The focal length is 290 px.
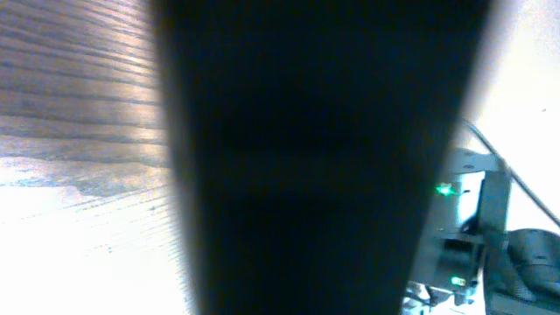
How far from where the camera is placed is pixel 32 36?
0.147 meters

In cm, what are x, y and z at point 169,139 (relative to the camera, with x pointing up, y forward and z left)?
(1.4, 22.0, 8.8)

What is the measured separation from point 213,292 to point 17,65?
0.664 feet

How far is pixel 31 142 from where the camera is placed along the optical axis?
0.149 m

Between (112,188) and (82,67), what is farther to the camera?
(112,188)

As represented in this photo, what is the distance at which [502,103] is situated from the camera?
0.614 m

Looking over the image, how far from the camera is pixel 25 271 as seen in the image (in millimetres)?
152

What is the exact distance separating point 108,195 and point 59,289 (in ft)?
0.193

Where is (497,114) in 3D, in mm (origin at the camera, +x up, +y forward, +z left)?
(94, 612, -468)

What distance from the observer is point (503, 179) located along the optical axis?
204 mm

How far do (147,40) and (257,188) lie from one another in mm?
136

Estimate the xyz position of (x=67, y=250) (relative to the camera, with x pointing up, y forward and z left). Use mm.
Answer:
(-56, 168, 128)

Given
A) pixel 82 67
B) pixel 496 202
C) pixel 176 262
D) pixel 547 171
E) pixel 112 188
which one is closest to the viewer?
pixel 82 67

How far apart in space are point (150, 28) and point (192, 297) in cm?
21.8

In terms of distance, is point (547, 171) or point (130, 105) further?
point (547, 171)

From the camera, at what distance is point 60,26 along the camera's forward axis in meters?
0.156

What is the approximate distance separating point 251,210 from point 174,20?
15.9cm

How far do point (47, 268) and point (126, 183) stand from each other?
63 millimetres

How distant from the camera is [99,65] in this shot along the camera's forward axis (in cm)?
17.4

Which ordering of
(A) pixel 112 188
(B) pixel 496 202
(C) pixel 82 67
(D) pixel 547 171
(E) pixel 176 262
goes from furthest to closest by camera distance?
(D) pixel 547 171, (E) pixel 176 262, (B) pixel 496 202, (A) pixel 112 188, (C) pixel 82 67

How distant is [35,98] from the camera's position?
5.88 inches

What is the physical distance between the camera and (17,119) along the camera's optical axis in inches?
5.66

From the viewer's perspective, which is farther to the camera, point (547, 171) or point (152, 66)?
point (547, 171)
